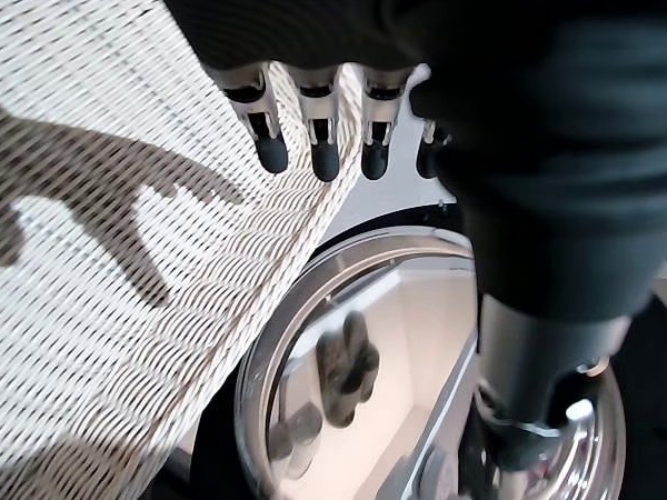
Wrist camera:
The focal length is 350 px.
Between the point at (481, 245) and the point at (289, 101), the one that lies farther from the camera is the point at (289, 101).
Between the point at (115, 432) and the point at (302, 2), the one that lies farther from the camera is the point at (115, 432).
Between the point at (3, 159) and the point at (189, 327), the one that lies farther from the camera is the point at (189, 327).
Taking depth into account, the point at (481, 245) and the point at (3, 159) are 21.7 centimeters apart.
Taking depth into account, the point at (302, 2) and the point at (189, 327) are 19.8 centimeters apart.
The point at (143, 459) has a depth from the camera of 17.4 centimeters.
